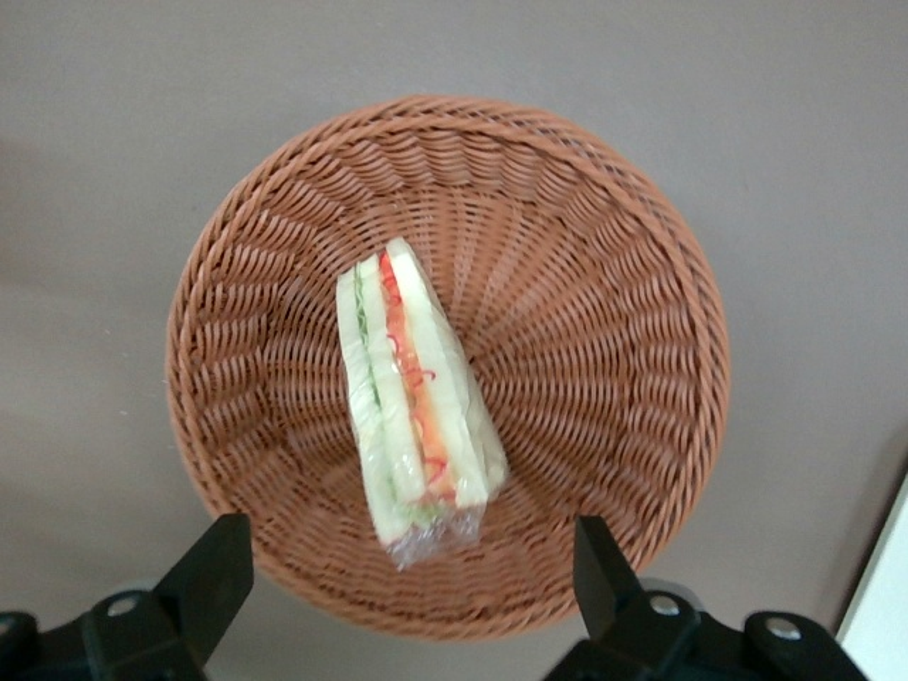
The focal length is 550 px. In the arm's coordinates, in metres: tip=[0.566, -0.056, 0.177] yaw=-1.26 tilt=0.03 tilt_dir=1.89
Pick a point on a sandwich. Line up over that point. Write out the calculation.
Sandwich: at (416, 405)
Spot straight below the gripper: (432, 450)
Error right in the image: about -0.008 m
Error up in the image: about 0.015 m
Image right, in the arm's axes = (cos(yaw), sin(yaw)) = (cos(-1.26), sin(-1.26)) = (0.306, -0.952)
Image up, in the arm's axes = (-sin(yaw), cos(yaw)) = (0.952, 0.306)
Move = error right * image right + error up * image up = -0.008 * (0.306, -0.952) + 0.015 * (0.952, 0.306) = (0.012, 0.012) m
Goal = tip + move = (0.566, -0.056) + (0.012, 0.012) = (0.578, -0.044) m
Distance to move = sqrt(0.012^2 + 0.012^2) = 0.017 m
Lined up before the move (within 0.02 m)? 0.017 < 0.02, so yes
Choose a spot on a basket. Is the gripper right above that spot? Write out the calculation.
Basket: at (610, 284)
Spot straight below the gripper: (432, 450)
Error right in the image: about 0.095 m
Error up in the image: about 0.061 m
Image right, in the arm's axes = (cos(yaw), sin(yaw)) = (cos(-1.26), sin(-1.26)) = (0.306, -0.952)
Image up, in the arm's axes = (-sin(yaw), cos(yaw)) = (0.952, 0.306)
Move = error right * image right + error up * image up = 0.095 * (0.306, -0.952) + 0.061 * (0.952, 0.306) = (0.087, -0.072) m
Goal = tip + move = (0.566, -0.056) + (0.087, -0.072) = (0.653, -0.128) m
Distance to move = sqrt(0.087^2 + (-0.072)^2) = 0.113 m
Lined up (within 0.02 m)? 0.113 >= 0.02, so no
